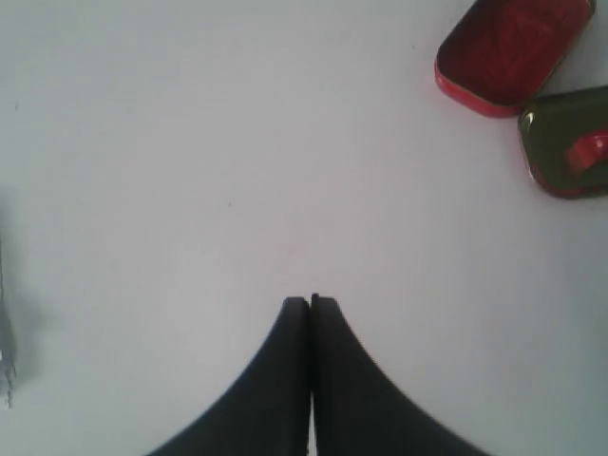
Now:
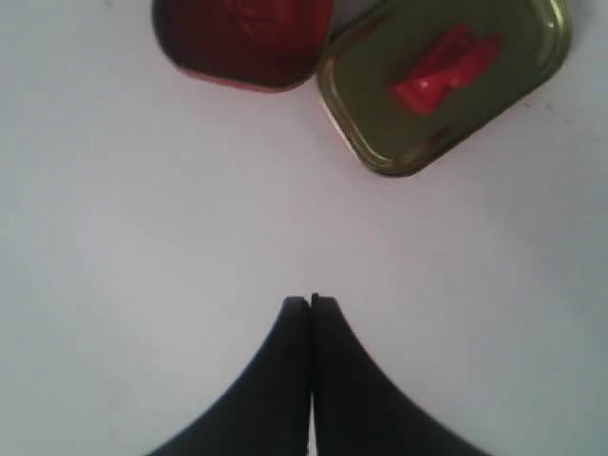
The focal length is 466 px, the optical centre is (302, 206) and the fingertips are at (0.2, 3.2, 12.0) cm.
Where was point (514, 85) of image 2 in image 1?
out of view
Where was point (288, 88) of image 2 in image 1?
[500, 111]
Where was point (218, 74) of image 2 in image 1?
[461, 84]
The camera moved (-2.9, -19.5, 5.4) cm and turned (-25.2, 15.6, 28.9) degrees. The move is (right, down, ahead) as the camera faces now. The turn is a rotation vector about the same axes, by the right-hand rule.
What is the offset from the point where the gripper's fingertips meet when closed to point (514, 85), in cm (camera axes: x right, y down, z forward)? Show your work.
In image 1: out of view, so can't triangulate
Depth: about 25.2 cm
Right of the camera: about 11.3 cm
Down from the camera: about -6.5 cm
From the fingertips = (right, down, depth) - fingertips = (11.3, -6.5, 25.2) - (0.2, 3.2, 12.0) = (11.1, -9.7, 13.2) cm
Between the fingers? no
